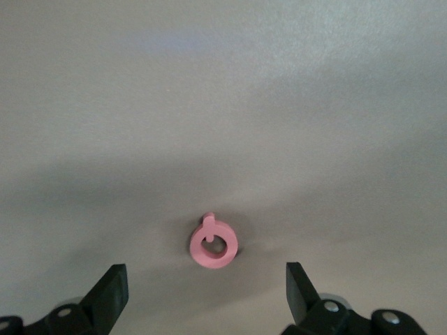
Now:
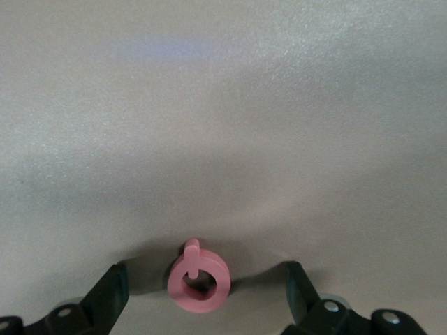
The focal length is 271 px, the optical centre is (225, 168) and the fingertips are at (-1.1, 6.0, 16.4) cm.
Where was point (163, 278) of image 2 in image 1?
[186, 242]
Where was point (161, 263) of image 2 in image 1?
[185, 230]
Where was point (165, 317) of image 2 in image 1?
[186, 273]
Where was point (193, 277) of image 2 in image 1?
[210, 241]
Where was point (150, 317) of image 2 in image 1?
[174, 273]
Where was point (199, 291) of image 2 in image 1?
[214, 251]
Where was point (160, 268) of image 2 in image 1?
[184, 234]
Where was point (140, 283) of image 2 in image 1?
[167, 247]
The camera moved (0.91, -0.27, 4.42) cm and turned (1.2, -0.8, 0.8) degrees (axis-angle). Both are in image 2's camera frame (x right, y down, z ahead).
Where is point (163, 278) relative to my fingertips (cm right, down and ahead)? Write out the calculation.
Match in image 1: (186, 242)
Lens distortion: small
With the camera's turn undone = (186, 242) rotated by (-1.2, 0.8, -0.8) degrees = (191, 249)
Disparity in y = 249 − 278 = -29 px
Pixels from centre = 249 − 168 = 81 px
Depth = (focal length × move down − pixels from centre × move ahead) / disparity = (271 × (-0.27) − 81 × 4.42) / (-29) = (-73.17 − 358.02) / (-29) = -431.19 / (-29) = 14.9 cm
Right of the camera = (x − centre x) × depth / focal length = (163 − 225) × 14.9 / 271 = -3.4 cm
Down from the camera = (y − centre y) × depth / focal length = (278 − 168) × 14.9 / 271 = 6.0 cm
From the fingertips = (right, down, depth) − fingertips = (-3.4, 6.0, 14.9) − (-1.1, 6.0, 16.4) = (-2.3, 0.0, -1.5) cm
Is that point where the fingertips would close? maybe
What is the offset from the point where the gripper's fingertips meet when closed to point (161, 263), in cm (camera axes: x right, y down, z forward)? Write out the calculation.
Match in image 1: (185, 230)
Lens distortion: small
With the camera's turn undone = (185, 230) rotated by (-1.2, 0.8, -0.8) degrees = (190, 236)
Disparity in x = 190 − 161 = 29 px
Pixels from centre = 190 − 225 = -35 px
Depth = (focal length × move right − pixels from centre × move ahead) / disparity = (271 × 0.91 − (-35) × 4.42) / 29 = (246.61 − (-154.7)) / 29 = 401.31 / 29 = 13.8 cm
Right of the camera = (x − centre x) × depth / focal length = (161 − 225) × 13.8 / 271 = -3.3 cm
Down from the camera = (y − centre y) × depth / focal length = (263 − 168) × 13.8 / 271 = 4.8 cm
From the fingertips = (right, down, depth) − fingertips = (-3.3, 4.8, 13.8) − (-1.1, 6.0, 16.4) = (-2.2, -1.2, -2.6) cm
Is that point where the fingertips would close? maybe
